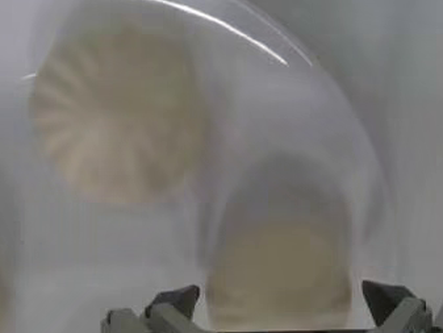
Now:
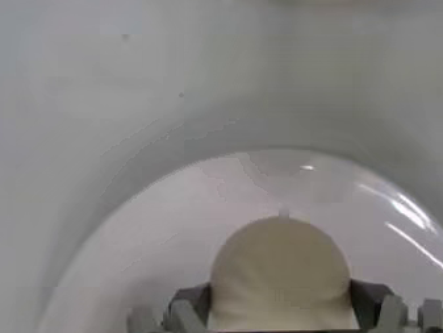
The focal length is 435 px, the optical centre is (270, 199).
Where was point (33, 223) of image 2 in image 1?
out of view
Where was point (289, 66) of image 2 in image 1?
out of view
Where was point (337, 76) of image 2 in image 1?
out of view
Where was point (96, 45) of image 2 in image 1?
out of view
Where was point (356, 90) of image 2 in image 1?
out of view
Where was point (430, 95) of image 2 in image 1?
out of view
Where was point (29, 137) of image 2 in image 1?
out of view
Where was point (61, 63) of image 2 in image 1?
out of view
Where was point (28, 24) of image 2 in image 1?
out of view
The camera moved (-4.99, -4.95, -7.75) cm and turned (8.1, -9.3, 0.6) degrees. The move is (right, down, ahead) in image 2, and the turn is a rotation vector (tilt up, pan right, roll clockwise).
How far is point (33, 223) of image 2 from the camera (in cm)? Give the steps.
Same point in image 1: out of view, so can't triangulate
Estimated depth ≈ 30.5 cm
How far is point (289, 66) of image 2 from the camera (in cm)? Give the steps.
Same point in image 1: out of view, so can't triangulate
Estimated depth ≈ 32.8 cm
